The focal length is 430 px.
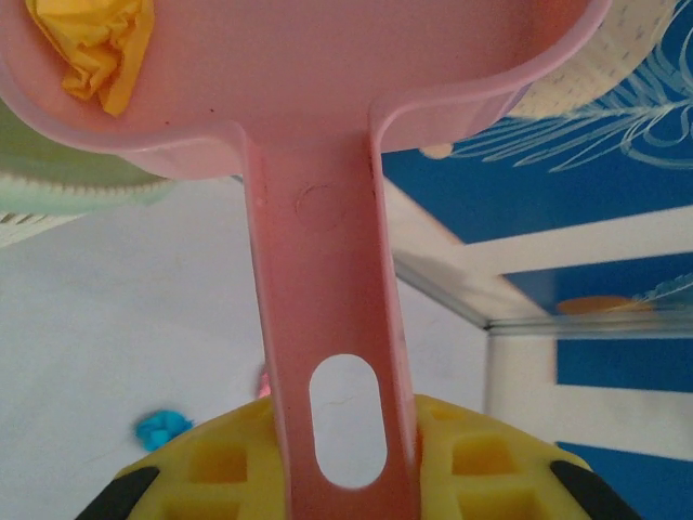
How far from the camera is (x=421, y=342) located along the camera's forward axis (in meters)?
0.777

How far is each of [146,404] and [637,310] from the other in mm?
846

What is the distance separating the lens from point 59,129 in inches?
3.33

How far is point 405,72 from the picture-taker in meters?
0.115

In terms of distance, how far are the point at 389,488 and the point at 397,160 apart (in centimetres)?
46.6

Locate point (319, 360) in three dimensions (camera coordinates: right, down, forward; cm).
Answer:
(-0.5, 1.9, 7.9)

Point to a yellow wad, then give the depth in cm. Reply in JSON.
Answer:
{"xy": [92, 49], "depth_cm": 11.2}

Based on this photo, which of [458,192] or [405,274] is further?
[405,274]

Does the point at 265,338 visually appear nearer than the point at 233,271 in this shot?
Yes

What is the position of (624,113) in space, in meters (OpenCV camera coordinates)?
(0.251, -0.132, 0.382)

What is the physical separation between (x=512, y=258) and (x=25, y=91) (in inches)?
27.30

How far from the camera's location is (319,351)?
7.9cm

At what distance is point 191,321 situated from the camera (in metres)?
0.463

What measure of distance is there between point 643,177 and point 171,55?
50.1 cm

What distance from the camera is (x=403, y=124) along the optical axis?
86mm

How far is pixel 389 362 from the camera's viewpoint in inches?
3.05

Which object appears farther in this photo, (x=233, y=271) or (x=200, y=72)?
(x=233, y=271)

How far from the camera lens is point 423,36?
0.116 metres
